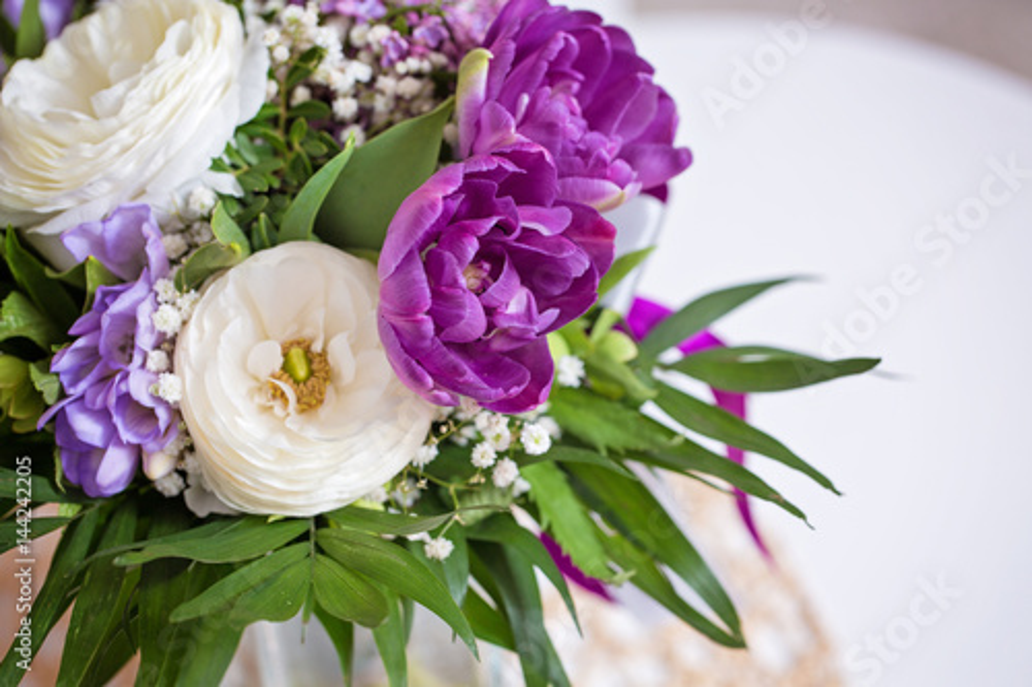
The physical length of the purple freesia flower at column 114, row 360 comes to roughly 6.2 centimetres.
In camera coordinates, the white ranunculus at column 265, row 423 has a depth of 31.9 centimetres.
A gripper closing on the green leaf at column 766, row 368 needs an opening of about 1.1 centimetres.
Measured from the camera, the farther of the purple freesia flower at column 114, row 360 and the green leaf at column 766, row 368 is the green leaf.
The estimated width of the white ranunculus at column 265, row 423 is 5.7 centimetres.
